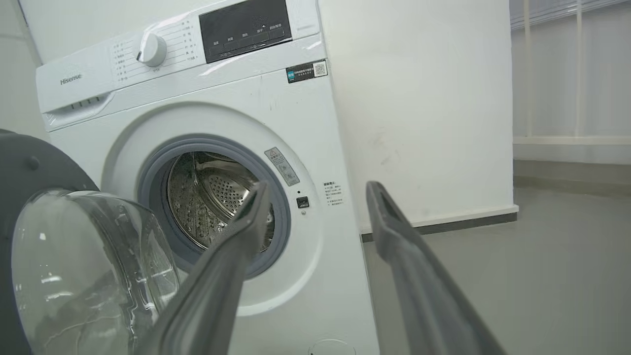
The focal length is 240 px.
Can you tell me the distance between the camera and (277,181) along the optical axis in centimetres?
48.6

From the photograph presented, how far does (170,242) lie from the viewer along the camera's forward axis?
22.73 inches

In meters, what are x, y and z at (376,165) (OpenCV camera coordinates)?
(0.272, -0.047, 1.050)

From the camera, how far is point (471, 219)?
1.067 m

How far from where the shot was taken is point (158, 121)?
470 mm

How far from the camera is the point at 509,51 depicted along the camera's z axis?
0.867 metres

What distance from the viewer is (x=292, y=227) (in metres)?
0.514

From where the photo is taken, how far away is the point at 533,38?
110.0 centimetres

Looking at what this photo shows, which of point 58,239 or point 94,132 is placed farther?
point 94,132

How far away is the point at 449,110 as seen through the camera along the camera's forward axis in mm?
955

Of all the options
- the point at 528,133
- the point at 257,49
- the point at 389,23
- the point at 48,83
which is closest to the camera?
the point at 257,49

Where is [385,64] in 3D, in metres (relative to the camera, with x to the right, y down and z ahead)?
(0.279, -0.430, 0.931)

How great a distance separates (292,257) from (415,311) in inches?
19.56

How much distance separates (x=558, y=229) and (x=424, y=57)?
875 millimetres

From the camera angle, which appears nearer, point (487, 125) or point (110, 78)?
point (110, 78)

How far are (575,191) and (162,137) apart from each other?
1.748 metres

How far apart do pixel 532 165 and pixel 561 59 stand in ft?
1.933

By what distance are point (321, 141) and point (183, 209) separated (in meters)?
0.605

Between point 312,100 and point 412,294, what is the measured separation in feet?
1.253

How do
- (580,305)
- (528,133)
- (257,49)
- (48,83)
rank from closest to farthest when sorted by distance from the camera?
(257,49) → (48,83) → (580,305) → (528,133)

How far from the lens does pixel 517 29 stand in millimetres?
1104

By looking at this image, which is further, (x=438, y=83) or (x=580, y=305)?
(x=438, y=83)

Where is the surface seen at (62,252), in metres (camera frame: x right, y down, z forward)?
(-0.304, 0.092, 0.284)
